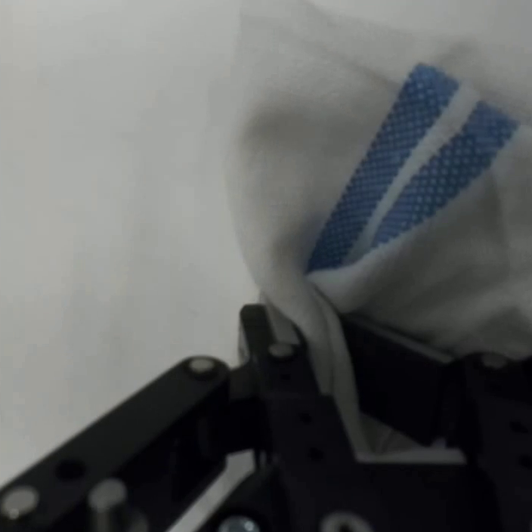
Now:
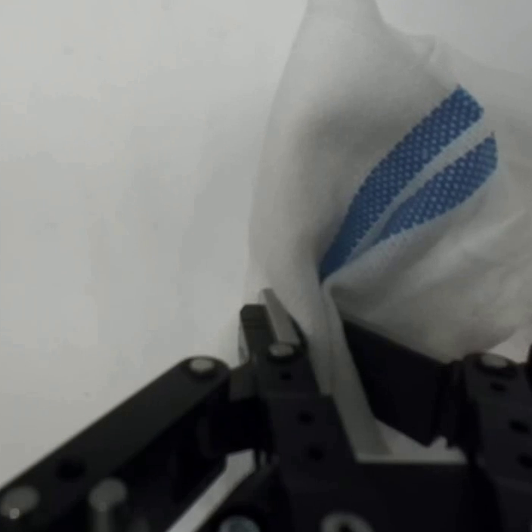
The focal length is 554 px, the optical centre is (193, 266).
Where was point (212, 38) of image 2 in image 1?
out of view
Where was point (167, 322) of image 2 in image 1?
out of view
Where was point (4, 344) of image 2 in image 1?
out of view
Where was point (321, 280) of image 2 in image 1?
moved
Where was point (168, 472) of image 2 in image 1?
on the gripper
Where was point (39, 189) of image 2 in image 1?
out of view
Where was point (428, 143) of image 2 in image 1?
moved
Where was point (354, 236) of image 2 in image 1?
moved
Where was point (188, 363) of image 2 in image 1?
on the gripper
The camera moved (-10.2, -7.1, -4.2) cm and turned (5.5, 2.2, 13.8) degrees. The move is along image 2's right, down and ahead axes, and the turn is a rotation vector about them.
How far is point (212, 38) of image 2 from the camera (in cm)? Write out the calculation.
Same point in image 1: out of view, so can't triangulate
Depth by eye ≈ 24.8 cm
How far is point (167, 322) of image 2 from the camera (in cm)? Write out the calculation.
Same point in image 1: out of view, so can't triangulate
Depth by eye ≈ 29.1 cm
